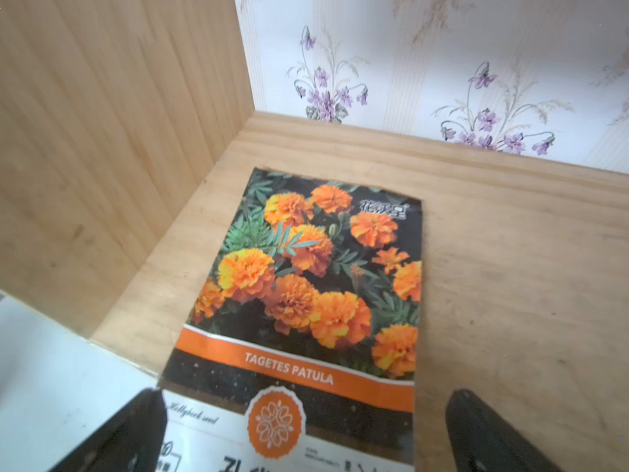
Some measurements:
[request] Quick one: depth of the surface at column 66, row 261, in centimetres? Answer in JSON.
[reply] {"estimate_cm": 12.3}
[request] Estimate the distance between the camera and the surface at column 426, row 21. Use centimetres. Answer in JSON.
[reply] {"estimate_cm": 31.4}
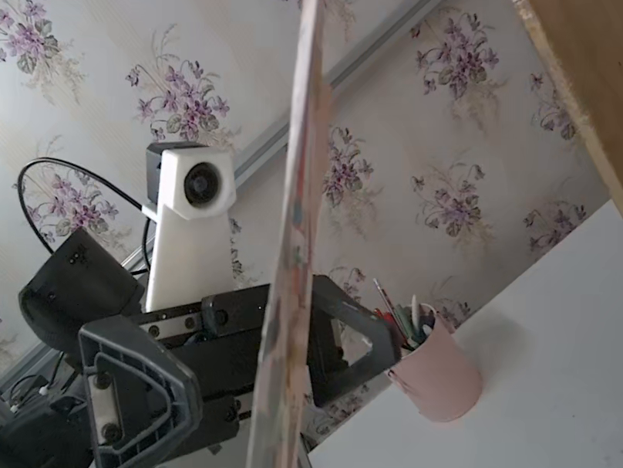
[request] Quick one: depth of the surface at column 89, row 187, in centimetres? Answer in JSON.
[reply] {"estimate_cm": 68.9}
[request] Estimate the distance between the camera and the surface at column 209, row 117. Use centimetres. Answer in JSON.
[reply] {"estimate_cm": 71.6}
